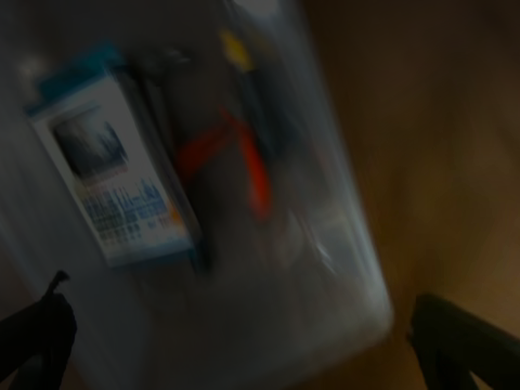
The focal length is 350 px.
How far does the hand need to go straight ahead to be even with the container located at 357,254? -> 20.7 cm
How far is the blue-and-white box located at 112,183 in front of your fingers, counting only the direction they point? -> 15.0 cm
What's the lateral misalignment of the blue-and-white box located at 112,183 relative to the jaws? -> left: 8.8 cm
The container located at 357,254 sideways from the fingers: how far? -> right: 11.0 cm
